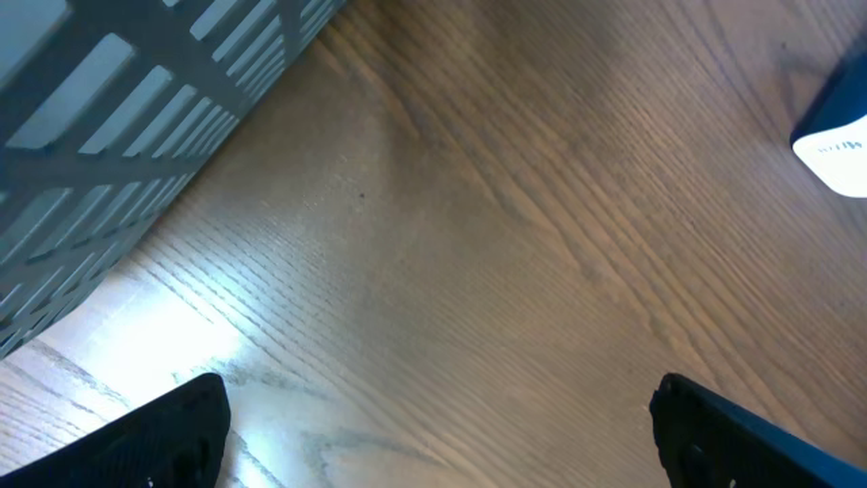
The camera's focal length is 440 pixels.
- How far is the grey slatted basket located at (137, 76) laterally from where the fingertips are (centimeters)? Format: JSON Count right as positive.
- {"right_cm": -7.6}
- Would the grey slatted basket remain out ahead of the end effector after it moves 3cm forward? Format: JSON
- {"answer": true}
